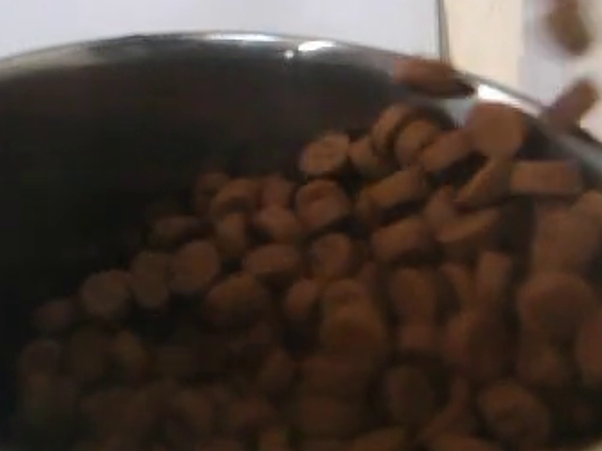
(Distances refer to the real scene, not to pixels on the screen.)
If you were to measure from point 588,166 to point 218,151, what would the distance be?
5.5cm

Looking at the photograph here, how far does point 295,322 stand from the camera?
11.7cm

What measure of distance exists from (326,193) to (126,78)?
0.115ft

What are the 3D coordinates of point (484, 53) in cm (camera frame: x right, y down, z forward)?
(8.6, -8.2, 42.1)

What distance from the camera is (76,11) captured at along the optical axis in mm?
341

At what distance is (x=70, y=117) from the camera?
0.130 meters

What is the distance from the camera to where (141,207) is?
0.140m

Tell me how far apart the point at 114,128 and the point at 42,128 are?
11mm

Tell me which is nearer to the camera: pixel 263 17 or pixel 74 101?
pixel 74 101

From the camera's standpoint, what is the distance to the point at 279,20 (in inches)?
15.11

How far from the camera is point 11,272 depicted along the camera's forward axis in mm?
130

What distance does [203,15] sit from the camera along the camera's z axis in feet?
1.203

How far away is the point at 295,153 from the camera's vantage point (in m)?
0.140

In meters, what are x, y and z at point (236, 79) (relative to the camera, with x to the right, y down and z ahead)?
(-0.010, -0.023, 0.137)

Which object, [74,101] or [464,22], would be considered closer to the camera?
[74,101]

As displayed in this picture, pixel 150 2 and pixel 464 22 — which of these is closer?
pixel 150 2

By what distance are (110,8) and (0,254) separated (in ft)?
0.784

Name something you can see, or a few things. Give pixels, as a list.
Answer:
- kibble (394, 302)
